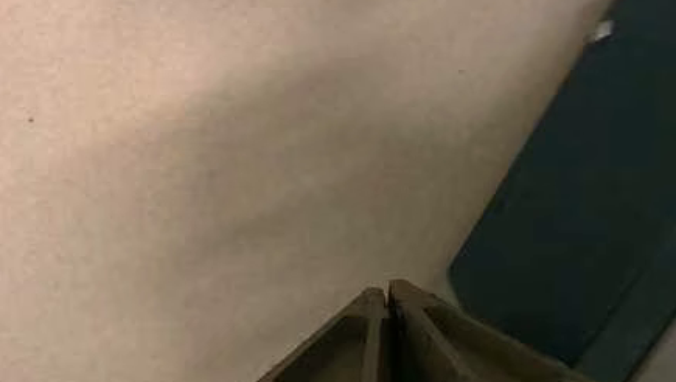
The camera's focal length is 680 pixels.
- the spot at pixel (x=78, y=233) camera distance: 18.6 centimeters
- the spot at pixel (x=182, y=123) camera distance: 17.6 centimeters
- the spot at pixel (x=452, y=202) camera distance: 18.6 centimeters
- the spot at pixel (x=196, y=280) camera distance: 19.2 centimeters
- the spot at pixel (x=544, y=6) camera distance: 16.9 centimeters
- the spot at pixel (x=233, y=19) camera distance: 16.7 centimeters
